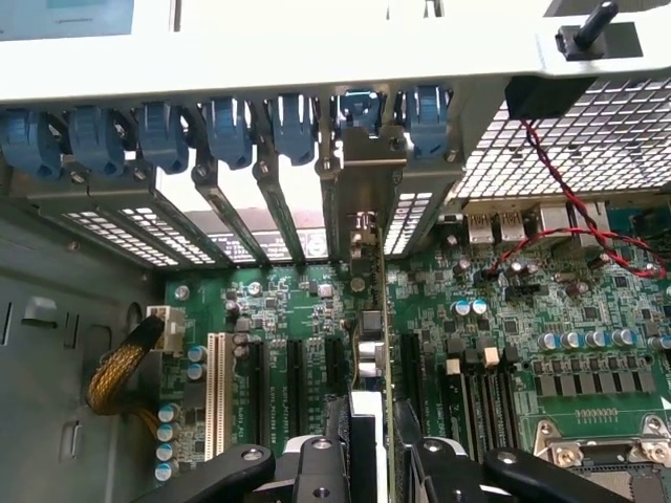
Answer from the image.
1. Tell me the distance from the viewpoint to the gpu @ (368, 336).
The camera sees the gpu @ (368, 336) at a depth of 153 mm.
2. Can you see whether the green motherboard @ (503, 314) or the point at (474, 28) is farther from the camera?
Out of the green motherboard @ (503, 314) and the point at (474, 28), the one further from the camera is the green motherboard @ (503, 314).
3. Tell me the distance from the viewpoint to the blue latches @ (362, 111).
The z-distance from the camera to the blue latches @ (362, 111) is 129 mm.
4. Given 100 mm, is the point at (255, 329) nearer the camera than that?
nope
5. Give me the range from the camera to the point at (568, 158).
As far as I can tell, the point at (568, 158) is 173 mm from the camera.
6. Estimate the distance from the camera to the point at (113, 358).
The distance between the camera and the point at (113, 358) comes out to 160 mm.
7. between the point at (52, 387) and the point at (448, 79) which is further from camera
For the point at (52, 387) versus the point at (448, 79), the deeper object is the point at (52, 387).
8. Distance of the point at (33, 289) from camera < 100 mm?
nope
